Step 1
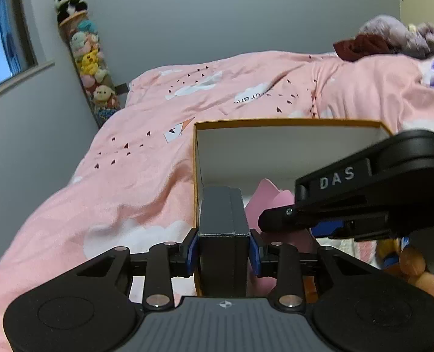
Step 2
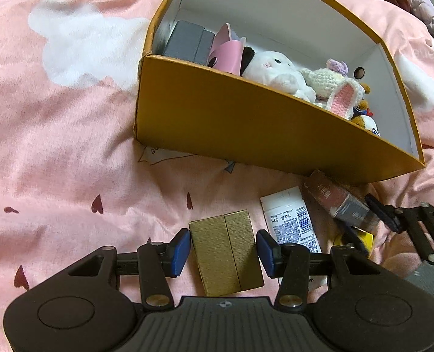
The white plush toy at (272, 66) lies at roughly 182 millimetres from the camera.
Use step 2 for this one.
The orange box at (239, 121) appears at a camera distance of 146 millimetres.
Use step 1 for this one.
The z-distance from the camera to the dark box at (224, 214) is 137 millimetres.
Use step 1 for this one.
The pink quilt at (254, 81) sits 651 millimetres from the camera.
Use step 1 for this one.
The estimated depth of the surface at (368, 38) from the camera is 509 millimetres.
